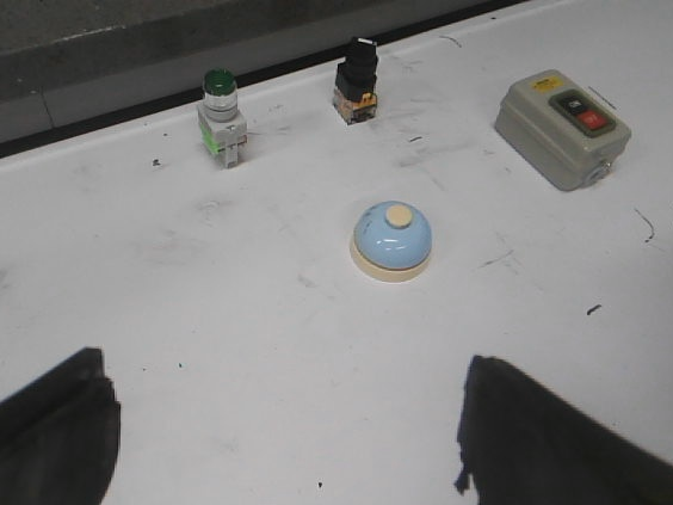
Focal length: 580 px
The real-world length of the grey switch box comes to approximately 10.8 centimeters.
